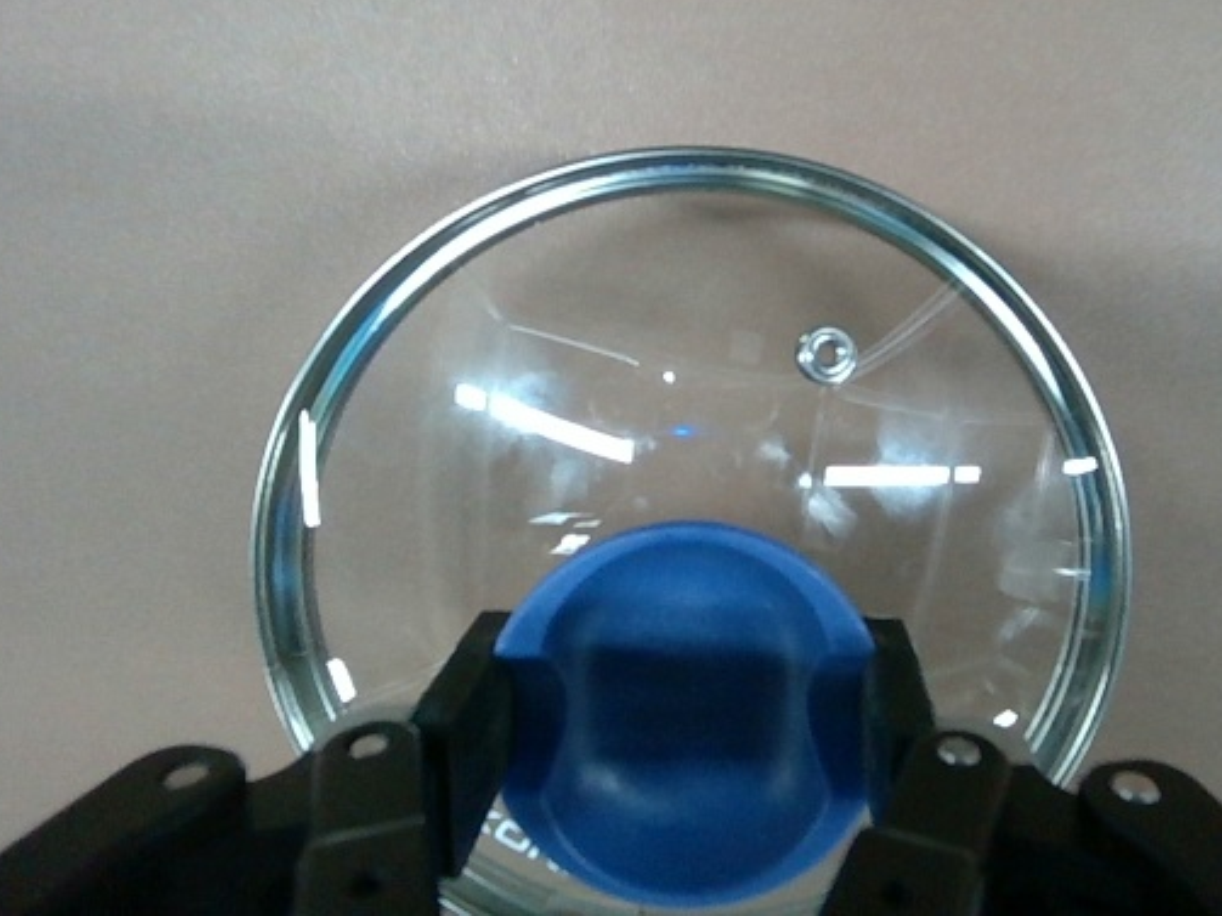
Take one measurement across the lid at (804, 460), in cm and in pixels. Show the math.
True size ≈ 16.4 cm
Edge pixels: (270, 437), (1117, 475)
Size in the image = √((1117 − 270)² + (475 − 437)²) = 848 px
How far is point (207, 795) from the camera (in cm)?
10.3
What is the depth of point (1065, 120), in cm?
22.9
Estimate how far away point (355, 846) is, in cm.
8.9
